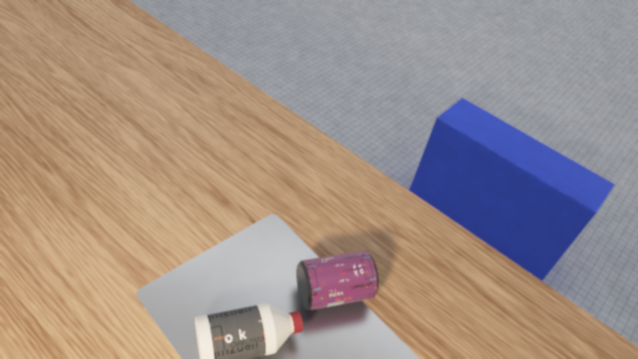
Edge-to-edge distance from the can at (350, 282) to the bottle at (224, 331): 19 mm
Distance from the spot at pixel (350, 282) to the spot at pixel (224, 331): 193 mm
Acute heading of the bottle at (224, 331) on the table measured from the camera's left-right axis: 17°
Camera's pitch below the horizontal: 46°
